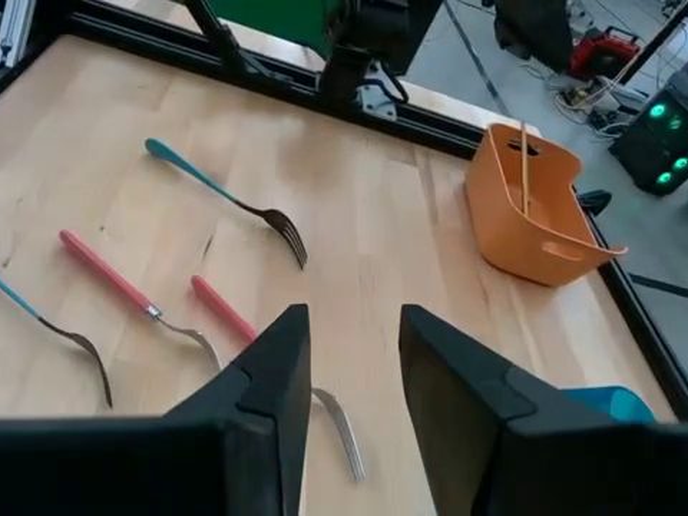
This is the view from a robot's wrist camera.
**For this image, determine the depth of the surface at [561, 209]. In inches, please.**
24.7 in

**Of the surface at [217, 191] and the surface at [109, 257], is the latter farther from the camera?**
No

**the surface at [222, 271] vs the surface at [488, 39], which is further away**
The surface at [488, 39]

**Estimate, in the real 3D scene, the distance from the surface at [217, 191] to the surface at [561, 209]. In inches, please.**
17.5 in

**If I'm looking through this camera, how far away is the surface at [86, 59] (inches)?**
20.4 in

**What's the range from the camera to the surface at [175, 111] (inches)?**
20.2 in

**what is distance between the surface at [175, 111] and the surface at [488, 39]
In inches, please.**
177.4 in

